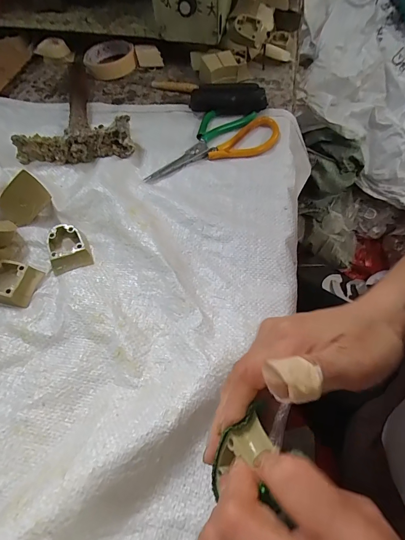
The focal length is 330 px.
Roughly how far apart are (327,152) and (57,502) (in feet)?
2.972

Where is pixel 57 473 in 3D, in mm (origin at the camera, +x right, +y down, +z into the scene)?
(-98, 138, 226)

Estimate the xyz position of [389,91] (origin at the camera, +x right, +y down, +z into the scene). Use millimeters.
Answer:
(558, -534, 997)

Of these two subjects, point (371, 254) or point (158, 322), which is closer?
point (158, 322)

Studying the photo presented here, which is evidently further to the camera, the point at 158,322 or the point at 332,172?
the point at 332,172

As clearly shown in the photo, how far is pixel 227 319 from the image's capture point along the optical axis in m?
0.299

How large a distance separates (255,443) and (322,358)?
2.36 inches

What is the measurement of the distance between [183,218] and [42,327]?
0.179 meters

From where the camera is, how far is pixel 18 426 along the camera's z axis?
25.8 cm

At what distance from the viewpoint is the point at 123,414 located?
9.93 inches

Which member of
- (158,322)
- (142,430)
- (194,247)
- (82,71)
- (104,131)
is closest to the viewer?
(142,430)

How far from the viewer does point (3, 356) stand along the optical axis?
0.959 feet

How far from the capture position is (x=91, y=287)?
32.6 centimetres

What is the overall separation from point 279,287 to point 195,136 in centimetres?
25.3

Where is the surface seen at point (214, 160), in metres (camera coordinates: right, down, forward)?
(0.016, -0.141, 0.428)

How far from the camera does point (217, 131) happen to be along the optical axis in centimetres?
45.1

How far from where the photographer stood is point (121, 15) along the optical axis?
22.27 inches

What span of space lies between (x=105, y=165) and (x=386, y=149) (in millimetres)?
860

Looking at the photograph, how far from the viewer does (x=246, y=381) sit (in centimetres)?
18.1

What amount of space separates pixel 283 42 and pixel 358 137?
402mm

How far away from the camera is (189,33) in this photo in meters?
0.512

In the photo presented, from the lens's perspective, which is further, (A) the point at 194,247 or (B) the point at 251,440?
(A) the point at 194,247

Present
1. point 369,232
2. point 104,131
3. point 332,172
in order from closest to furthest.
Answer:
point 104,131, point 332,172, point 369,232
